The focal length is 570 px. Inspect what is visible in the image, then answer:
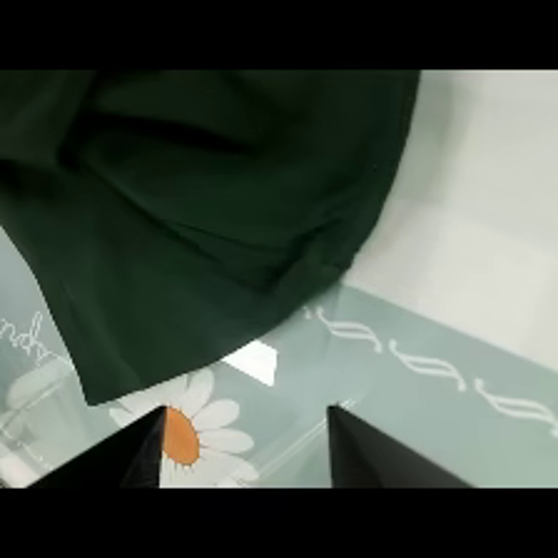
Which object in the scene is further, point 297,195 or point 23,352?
point 23,352

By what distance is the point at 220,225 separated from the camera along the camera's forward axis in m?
0.263

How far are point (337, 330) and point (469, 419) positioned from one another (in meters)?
0.064

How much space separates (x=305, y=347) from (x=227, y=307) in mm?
43

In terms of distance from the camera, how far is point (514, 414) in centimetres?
21.4

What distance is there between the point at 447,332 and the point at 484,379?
2.2 cm

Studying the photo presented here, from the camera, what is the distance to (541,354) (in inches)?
7.86

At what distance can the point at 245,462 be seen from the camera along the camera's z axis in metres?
0.326

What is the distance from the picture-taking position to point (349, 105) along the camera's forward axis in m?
0.211

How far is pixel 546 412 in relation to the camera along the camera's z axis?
206 millimetres

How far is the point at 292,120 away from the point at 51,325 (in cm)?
25.6

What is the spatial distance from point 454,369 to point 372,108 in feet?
0.341

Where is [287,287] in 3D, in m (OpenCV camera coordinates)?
(0.021, -0.010, 0.258)

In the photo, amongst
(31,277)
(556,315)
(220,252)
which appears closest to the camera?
(556,315)

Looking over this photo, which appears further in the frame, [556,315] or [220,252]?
[220,252]

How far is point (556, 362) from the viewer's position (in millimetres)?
198

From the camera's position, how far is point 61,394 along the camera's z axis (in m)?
0.437

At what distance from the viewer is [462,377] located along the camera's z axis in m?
0.222

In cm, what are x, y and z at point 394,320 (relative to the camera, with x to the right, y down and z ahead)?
(6.2, 0.4, 23.2)

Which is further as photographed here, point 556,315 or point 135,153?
point 135,153

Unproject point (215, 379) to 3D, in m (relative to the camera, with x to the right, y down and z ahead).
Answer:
(-0.015, 0.039, 0.317)

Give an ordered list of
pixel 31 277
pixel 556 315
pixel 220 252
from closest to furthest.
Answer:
pixel 556 315
pixel 220 252
pixel 31 277

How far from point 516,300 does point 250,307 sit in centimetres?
11.9
